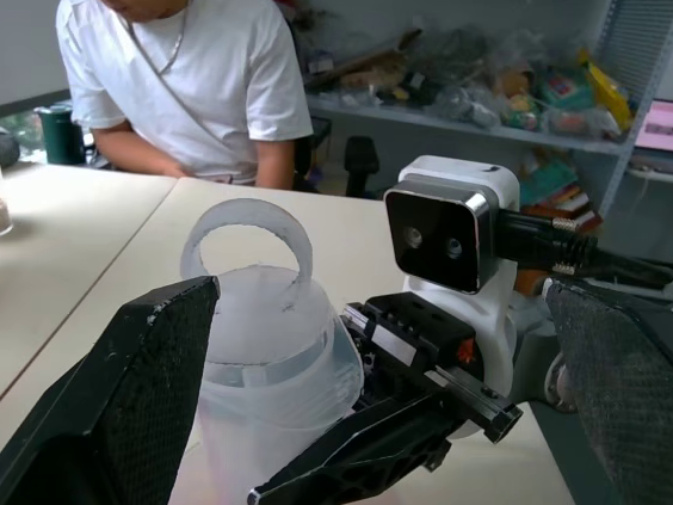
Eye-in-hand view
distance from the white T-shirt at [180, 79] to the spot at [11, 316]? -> approximately 60.5 cm
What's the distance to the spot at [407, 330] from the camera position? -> approximately 17.4 cm
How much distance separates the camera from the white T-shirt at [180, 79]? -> approximately 86.3 cm
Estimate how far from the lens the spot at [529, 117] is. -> approximately 136.4 cm
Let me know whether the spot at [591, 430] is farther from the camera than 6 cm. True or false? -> true
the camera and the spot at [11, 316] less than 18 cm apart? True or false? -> false
